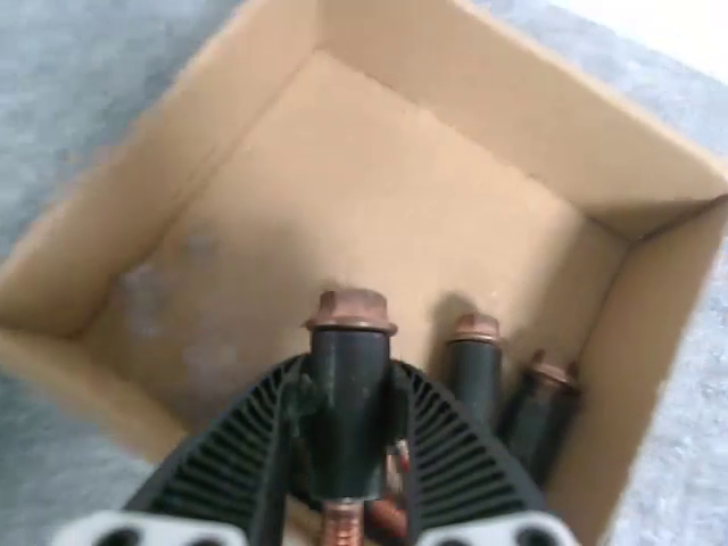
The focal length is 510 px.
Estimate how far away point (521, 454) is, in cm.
16.3
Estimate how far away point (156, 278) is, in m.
0.174
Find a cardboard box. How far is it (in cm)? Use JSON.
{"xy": [400, 148], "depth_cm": 20.4}
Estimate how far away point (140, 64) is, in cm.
19.7
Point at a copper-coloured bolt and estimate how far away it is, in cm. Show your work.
Location: (476, 327)
Edges: (455, 326), (498, 329)
Size in the image = √((498 − 455)² + (329 − 326)²) = 43 px
Real size ≈ 1.5 cm
Depth = focal length × real size ÷ size in the image = 510 × 1.5 ÷ 43 = 17.8 cm
